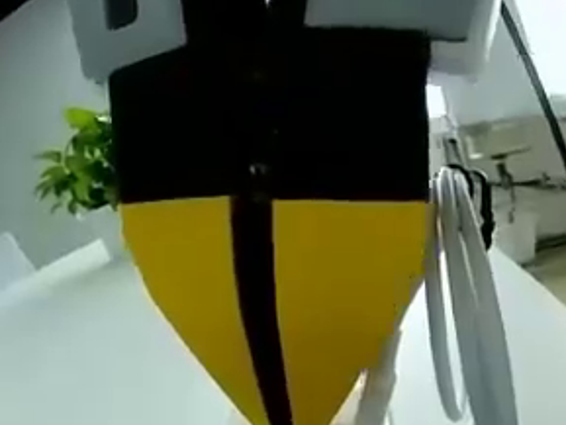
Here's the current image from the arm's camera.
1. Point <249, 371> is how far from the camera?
Roughly 2.4 inches.
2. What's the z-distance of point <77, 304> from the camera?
Roughly 22.7 inches.
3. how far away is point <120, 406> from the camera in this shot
Roughly 10.0 inches.
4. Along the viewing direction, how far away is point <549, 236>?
Roughly 77.2 inches.
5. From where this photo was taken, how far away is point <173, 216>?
Roughly 2.3 inches.
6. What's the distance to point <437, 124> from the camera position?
Roughly 83.3 inches.
